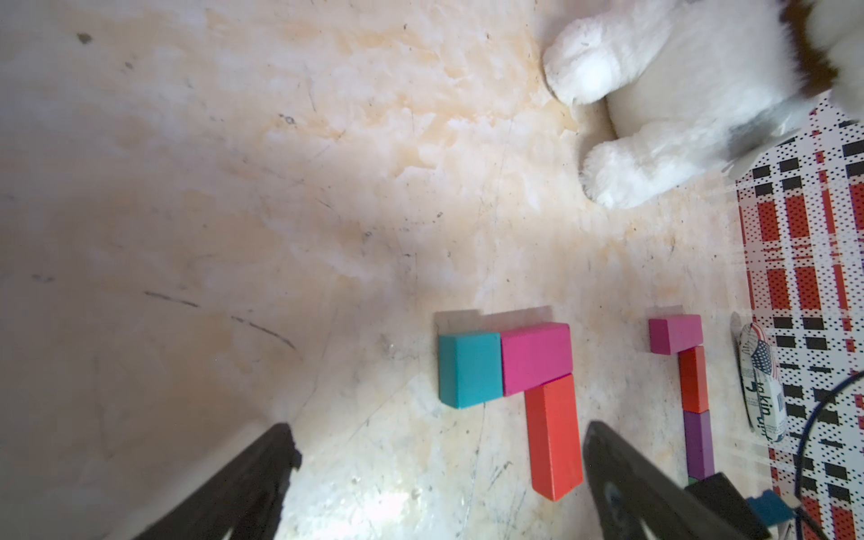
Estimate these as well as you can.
<question>As seen in the photo, which lies farther from the camera: the red block seen at (550,400) or the purple bar seen at (697,422)?</question>
<answer>purple bar</answer>
<question>Grasp planning: width of the teal block seen at (469,353)? (in cm) Leave out the unit.</question>
<answer>3.1</answer>
